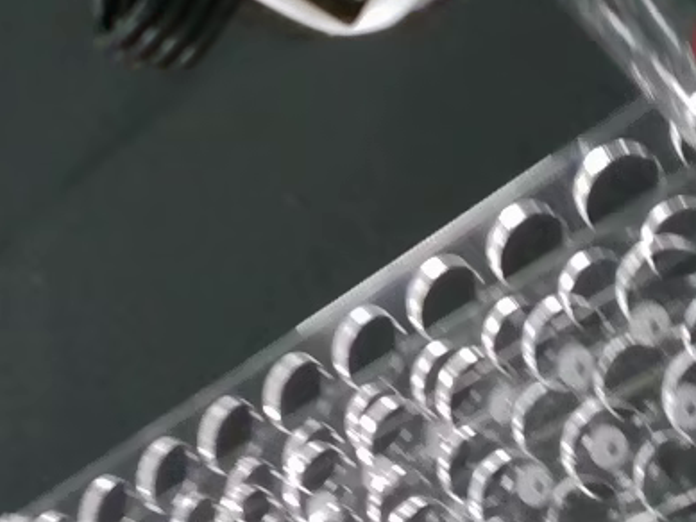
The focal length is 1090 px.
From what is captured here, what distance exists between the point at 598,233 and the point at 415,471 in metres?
0.09

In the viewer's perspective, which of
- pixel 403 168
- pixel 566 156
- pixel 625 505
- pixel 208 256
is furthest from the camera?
pixel 208 256

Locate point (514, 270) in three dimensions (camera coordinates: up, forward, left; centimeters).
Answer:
(-0.3, 32.9, -5.0)

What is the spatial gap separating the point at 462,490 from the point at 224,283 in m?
0.14

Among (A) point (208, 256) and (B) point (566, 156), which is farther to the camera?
(A) point (208, 256)

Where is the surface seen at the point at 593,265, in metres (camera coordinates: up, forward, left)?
(-0.001, 0.312, -0.071)

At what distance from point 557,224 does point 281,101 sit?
0.461 feet

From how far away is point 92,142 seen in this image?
19.40 inches

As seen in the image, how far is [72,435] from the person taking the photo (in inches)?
17.32

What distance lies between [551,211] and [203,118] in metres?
0.18

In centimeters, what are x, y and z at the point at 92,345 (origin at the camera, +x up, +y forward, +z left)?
(-3.5, 45.0, 10.3)

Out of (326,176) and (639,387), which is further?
(326,176)

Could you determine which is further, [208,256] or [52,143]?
[52,143]

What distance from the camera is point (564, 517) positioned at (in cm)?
29.3

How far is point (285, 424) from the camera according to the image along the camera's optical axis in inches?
14.49

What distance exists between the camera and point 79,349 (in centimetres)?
45.4

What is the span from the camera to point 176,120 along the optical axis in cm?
45.9

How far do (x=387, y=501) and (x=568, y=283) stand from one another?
3.40 inches

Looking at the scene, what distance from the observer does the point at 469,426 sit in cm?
32.2

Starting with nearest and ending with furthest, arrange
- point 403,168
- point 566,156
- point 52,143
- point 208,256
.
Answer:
point 566,156 < point 403,168 < point 208,256 < point 52,143

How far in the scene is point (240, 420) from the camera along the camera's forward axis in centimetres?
38.2

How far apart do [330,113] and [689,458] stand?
189 mm

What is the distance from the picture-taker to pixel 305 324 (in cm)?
37.7
